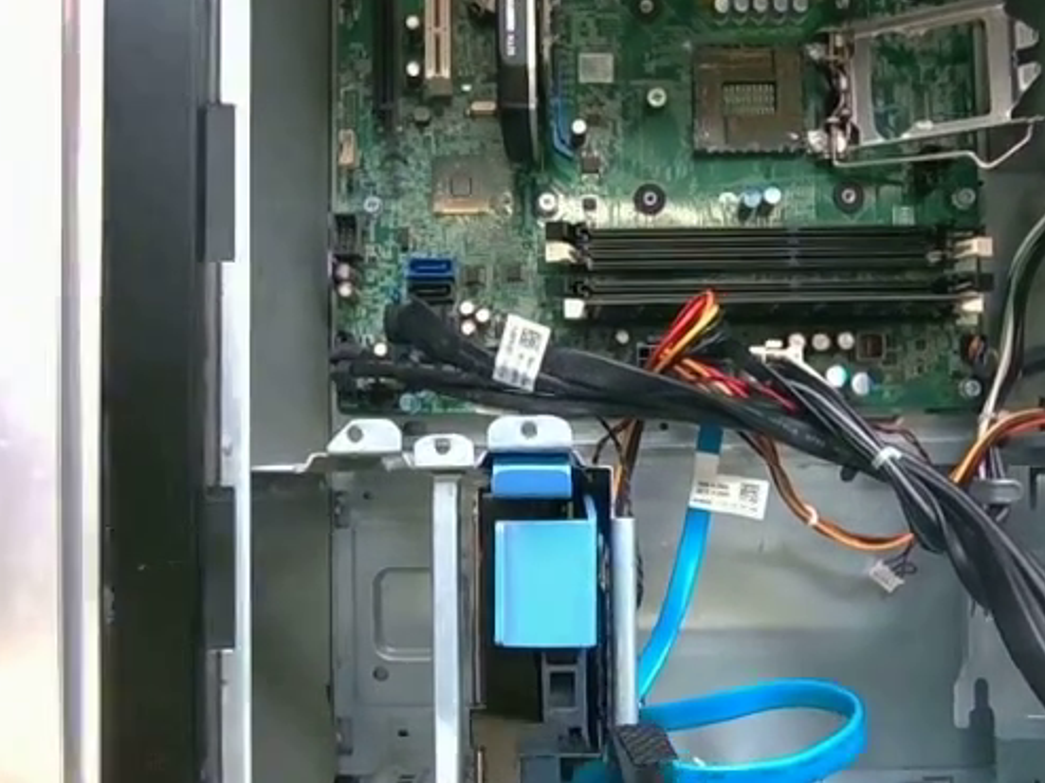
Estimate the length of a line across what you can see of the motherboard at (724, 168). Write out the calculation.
True span ≈ 24.1 cm
Opposite edges: (335, 168), (976, 168)
Apparent span = 976 - 335 = 641 px
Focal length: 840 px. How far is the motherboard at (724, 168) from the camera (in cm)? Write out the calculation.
Depth = focal length · true span / apparent span = 840 · 24.1 / 641 = 31.6 cm
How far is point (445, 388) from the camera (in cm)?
26.2
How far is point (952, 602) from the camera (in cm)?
32.6
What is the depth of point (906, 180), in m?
0.315
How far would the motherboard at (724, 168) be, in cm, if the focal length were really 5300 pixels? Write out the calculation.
Depth = focal length · true span / apparent span = 5300 · 24.1 / 641 = 199.3 cm
